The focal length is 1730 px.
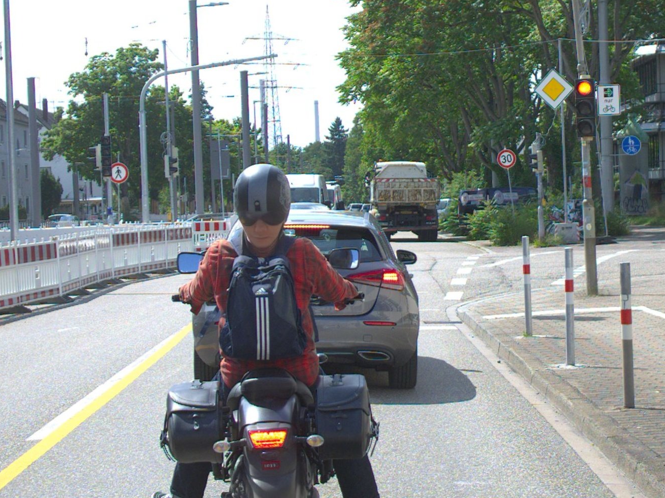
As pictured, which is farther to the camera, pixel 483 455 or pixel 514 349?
pixel 514 349

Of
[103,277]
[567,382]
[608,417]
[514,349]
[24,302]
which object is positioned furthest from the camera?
[103,277]

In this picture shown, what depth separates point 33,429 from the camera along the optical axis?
11686 millimetres

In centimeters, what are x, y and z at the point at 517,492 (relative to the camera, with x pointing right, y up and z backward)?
(96, -126, -896)

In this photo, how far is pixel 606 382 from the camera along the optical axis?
13.2 m

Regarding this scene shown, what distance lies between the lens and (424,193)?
65.0 meters

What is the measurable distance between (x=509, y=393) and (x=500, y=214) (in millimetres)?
51345

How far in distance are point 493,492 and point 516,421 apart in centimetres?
283

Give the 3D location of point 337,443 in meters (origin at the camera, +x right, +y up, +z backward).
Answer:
(0.02, -0.73, -6.53)

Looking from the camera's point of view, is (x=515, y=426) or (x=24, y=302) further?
(x=24, y=302)

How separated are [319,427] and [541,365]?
8.29 meters

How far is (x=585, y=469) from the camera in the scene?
31.7 feet

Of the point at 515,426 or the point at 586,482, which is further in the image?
the point at 515,426

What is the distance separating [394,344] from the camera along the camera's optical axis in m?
13.2

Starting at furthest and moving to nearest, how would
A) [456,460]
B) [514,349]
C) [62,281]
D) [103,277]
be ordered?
[103,277]
[62,281]
[514,349]
[456,460]

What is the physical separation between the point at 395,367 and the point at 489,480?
4.14 metres

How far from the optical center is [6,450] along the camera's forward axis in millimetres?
10632

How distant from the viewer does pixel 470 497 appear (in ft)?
28.8

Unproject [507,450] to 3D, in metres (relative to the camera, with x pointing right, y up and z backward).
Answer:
(1.05, -1.20, -10.34)

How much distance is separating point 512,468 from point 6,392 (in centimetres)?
576

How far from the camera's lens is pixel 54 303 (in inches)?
1124

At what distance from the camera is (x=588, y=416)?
37.4 ft

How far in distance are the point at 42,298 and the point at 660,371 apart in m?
15.4
